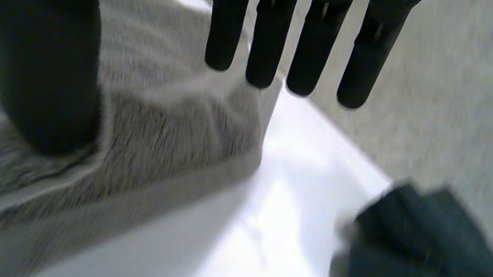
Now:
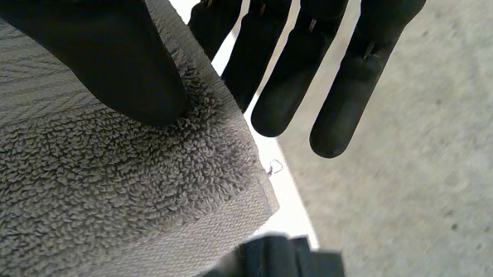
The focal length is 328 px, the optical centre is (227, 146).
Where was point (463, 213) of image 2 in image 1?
out of view
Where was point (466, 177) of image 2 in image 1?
out of view
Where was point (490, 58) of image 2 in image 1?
out of view
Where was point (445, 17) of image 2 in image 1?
out of view
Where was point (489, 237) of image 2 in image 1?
out of view
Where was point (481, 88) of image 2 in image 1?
out of view
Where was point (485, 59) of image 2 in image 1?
out of view
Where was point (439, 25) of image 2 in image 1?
out of view
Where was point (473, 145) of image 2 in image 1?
out of view
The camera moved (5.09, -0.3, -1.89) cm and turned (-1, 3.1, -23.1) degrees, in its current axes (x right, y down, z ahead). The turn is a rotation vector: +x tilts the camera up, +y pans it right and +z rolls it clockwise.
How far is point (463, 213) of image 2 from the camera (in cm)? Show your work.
In image 1: out of view, so can't triangulate
Depth by eye ≈ 48.0 cm
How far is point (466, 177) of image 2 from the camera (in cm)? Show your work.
In image 1: out of view, so can't triangulate
Depth by eye ≈ 47.0 cm
